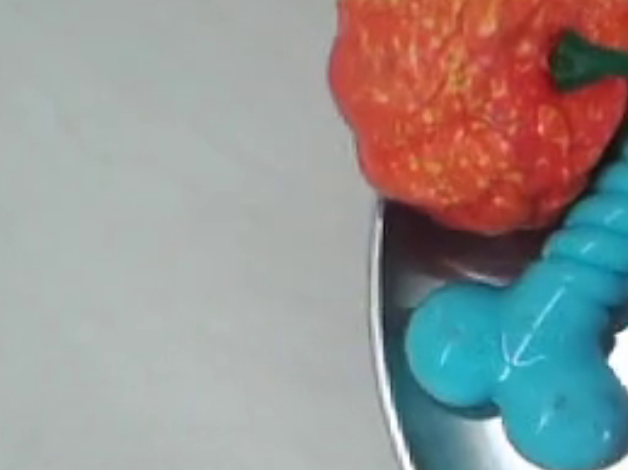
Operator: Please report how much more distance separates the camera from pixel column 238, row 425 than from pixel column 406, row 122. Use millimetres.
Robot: 70 millimeters more distance.
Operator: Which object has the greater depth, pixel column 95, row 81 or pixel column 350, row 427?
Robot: The more distant is pixel column 95, row 81.
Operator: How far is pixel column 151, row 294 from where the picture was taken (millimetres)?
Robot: Depth: 342 millimeters.
